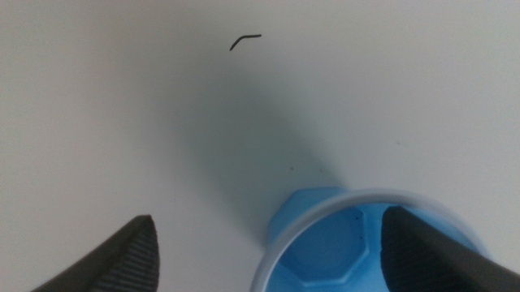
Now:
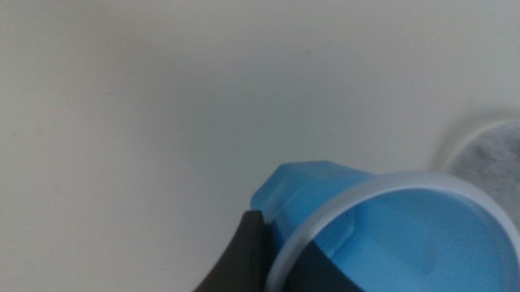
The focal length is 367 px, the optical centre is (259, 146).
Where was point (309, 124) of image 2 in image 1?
out of view
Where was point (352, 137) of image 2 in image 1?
out of view
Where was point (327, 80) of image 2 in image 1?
out of view
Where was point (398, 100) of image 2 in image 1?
out of view
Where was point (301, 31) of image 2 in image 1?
out of view
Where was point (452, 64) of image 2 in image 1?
out of view
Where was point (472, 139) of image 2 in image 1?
out of view
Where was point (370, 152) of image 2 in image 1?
out of view
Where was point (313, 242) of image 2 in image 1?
on the gripper
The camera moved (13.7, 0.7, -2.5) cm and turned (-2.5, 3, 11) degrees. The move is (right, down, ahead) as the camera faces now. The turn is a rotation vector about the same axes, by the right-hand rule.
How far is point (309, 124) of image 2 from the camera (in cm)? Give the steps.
Match in image 1: out of view, so can't triangulate
Depth by eye ~ 22.6 cm
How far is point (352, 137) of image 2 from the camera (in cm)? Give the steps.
Match in image 1: out of view, so can't triangulate
Depth by eye ~ 22.9 cm
